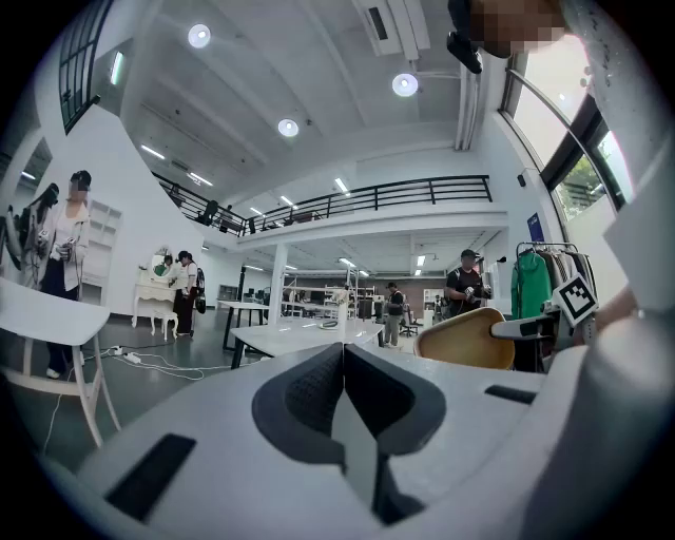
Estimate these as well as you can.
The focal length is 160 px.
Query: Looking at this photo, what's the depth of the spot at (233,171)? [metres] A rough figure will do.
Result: Around 5.39 metres.
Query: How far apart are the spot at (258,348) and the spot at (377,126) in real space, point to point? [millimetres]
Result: About 5750 millimetres.
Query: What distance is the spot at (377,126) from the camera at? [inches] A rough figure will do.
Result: Maybe 150 inches.
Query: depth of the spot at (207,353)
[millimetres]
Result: Maybe 1648 millimetres.
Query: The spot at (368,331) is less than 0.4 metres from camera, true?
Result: no
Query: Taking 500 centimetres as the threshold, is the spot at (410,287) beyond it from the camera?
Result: yes
